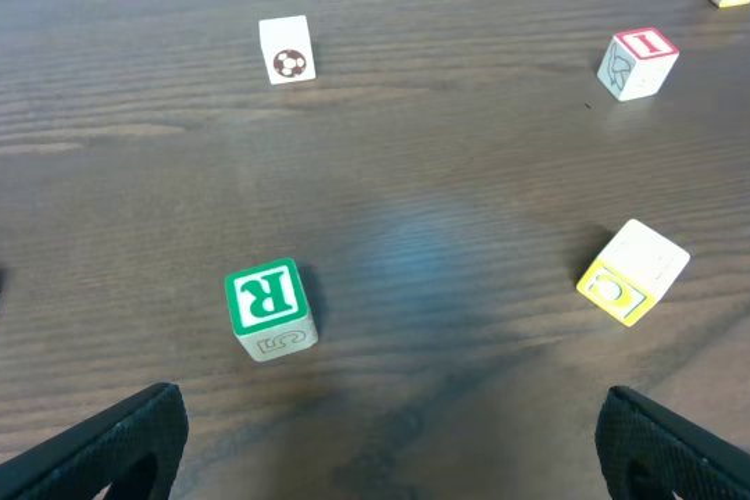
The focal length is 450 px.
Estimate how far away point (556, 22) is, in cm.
34.2
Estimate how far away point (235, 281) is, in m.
0.188
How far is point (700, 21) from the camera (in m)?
0.343
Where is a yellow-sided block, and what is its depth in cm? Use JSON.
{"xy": [621, 297], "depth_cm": 19.8}
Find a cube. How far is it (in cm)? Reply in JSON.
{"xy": [642, 53], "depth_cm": 27.0}
